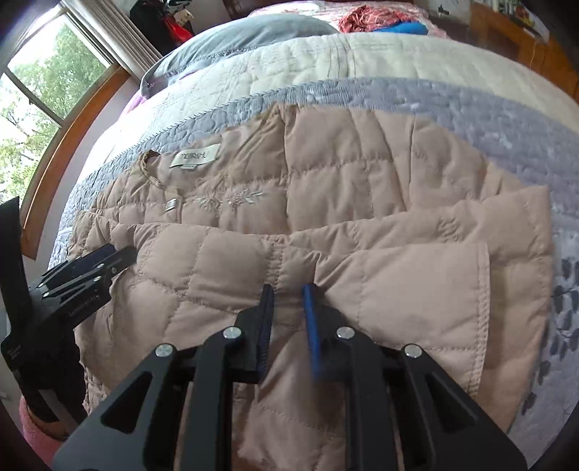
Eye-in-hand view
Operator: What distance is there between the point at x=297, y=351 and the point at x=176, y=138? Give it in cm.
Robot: 28.0 cm.
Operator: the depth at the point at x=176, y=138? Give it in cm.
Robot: 24.4 cm.
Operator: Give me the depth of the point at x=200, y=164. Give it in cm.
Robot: 18.6 cm.
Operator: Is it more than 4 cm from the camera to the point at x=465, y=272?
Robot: Yep.
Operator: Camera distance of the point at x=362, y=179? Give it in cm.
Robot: 12.6 cm.
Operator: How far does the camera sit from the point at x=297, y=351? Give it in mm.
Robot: 97 mm.
